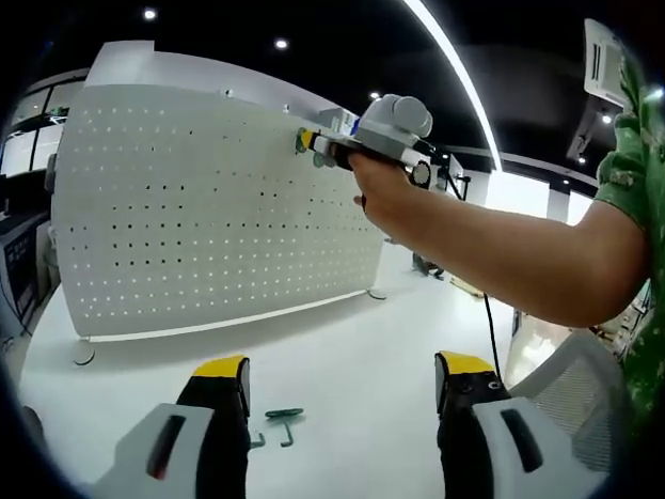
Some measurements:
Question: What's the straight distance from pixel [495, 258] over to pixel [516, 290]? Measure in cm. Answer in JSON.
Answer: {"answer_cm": 4.0}

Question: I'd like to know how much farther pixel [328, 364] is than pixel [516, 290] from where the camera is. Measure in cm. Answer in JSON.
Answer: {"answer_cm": 15.8}

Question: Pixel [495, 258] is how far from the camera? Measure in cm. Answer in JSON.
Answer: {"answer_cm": 16.4}

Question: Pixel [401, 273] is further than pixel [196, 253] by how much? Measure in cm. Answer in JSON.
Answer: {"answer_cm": 57.4}

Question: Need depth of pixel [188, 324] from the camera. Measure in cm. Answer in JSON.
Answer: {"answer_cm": 30.3}

